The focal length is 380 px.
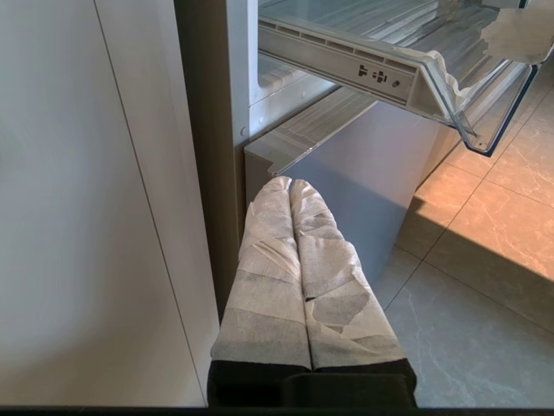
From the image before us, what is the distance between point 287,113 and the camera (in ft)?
1.513

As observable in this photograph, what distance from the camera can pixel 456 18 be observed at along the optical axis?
2.347ft

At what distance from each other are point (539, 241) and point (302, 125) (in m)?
1.341

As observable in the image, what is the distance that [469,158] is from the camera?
1729 mm

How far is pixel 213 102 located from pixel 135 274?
19.9cm

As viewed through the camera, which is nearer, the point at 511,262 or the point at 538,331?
the point at 538,331

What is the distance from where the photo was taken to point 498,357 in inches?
42.74

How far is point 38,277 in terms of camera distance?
303mm

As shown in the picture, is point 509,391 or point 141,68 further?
point 509,391

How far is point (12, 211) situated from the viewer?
26.0cm

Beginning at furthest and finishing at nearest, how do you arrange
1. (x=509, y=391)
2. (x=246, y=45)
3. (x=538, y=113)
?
(x=538, y=113)
(x=509, y=391)
(x=246, y=45)

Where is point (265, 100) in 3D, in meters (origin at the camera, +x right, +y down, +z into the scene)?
(-0.014, -0.119, 0.420)

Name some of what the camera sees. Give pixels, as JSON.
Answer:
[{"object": "drawer", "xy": [440, 64]}]

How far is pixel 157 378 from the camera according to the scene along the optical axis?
22.00 inches

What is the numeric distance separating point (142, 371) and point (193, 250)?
196 mm

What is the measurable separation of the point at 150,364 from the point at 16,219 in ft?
1.093

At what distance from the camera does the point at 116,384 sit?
0.478 m

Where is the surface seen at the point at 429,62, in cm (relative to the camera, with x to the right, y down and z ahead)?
(12.0, -11.5, 30.9)
